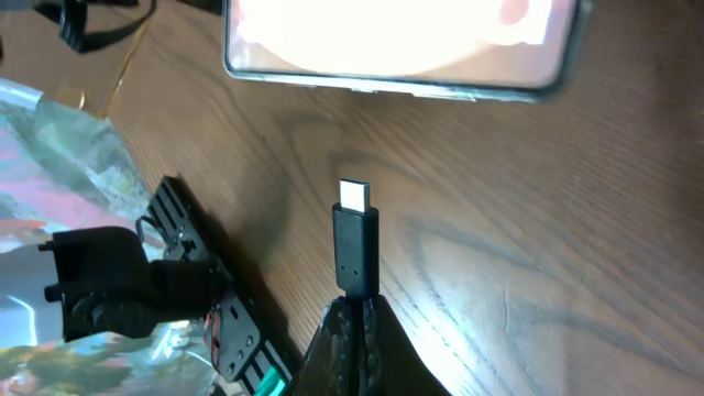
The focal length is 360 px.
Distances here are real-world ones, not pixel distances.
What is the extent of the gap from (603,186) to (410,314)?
0.16 meters

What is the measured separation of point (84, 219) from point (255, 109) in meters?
0.73

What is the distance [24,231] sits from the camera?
83.4cm

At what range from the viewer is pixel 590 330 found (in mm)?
216

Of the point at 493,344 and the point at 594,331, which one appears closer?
the point at 594,331

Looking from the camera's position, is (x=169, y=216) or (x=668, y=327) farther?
(x=169, y=216)

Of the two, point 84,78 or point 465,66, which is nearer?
point 465,66

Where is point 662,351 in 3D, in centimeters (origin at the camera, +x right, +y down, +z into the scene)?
(17.4, 8.6, 19.6)

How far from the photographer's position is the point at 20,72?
0.69 m

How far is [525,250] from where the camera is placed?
245mm

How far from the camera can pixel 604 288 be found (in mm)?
215

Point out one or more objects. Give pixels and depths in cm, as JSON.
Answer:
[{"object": "thin black charger", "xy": [356, 248], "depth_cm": 9.0}]

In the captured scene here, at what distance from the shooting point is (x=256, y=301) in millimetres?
383

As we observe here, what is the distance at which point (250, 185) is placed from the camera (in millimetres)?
429

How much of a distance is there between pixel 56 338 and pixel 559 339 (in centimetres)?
35.3

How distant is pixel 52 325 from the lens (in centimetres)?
25.8

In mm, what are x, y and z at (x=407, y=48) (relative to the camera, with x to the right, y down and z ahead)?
(11, -28, 67)

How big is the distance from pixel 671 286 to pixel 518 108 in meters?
0.14
